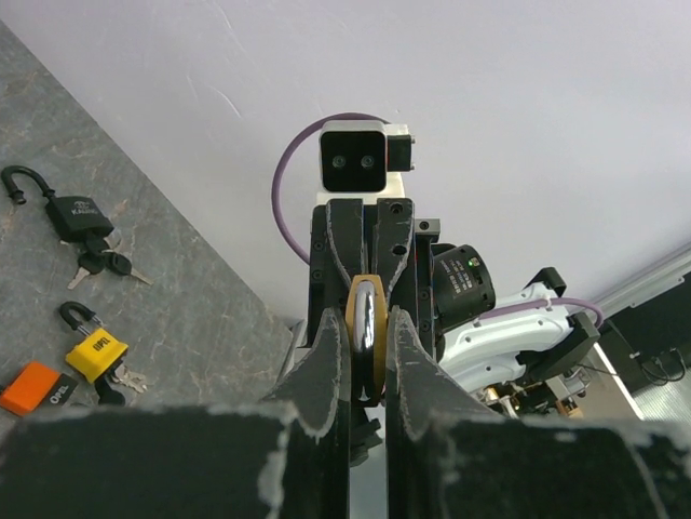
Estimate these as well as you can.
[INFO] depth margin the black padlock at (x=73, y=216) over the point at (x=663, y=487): 513 mm
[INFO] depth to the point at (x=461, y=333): 433 mm
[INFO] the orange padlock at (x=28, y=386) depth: 400 mm
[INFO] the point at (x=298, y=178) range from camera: 778 mm
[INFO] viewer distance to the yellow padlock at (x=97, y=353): 463 mm
